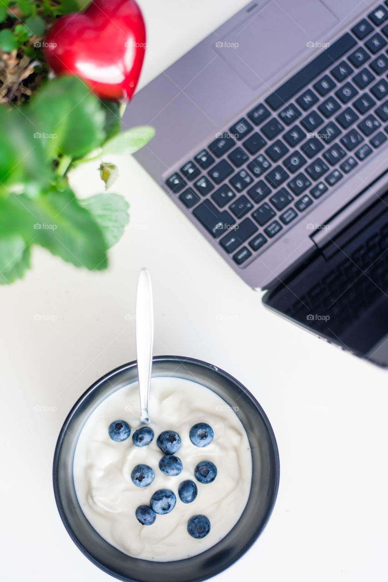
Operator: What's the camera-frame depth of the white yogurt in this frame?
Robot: 0.500 meters.
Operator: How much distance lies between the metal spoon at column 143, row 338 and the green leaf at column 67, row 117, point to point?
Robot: 0.186 meters.
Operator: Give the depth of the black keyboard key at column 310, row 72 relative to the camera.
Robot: 0.496 meters.
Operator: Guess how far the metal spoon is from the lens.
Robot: 0.489 meters.
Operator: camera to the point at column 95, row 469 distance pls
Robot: 0.497 meters.
